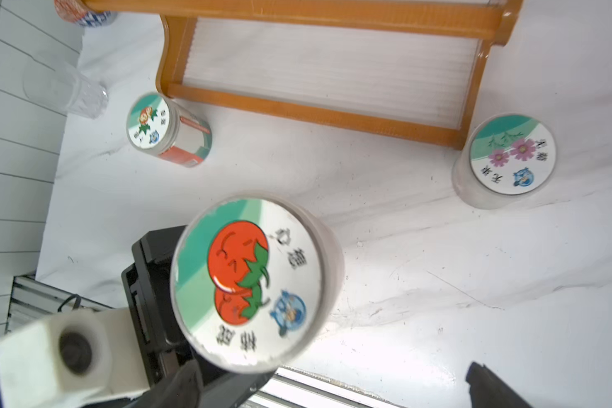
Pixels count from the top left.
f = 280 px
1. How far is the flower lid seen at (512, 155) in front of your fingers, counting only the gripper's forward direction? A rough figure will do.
21 centimetres
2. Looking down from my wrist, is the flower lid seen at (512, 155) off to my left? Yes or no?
no
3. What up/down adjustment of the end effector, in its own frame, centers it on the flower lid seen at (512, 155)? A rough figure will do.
up 2 centimetres
